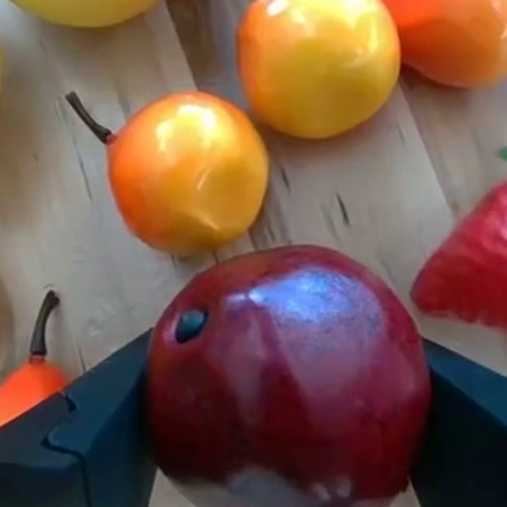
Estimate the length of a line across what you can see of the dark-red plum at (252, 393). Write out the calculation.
True span: about 4.3 cm
Endpoints: (146, 400), (429, 384)
Span in the image = sqrt((429 - 146)^2 + (400 - 384)^2) = 283 px
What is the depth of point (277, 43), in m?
0.090
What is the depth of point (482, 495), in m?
0.069
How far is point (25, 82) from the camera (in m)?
0.118
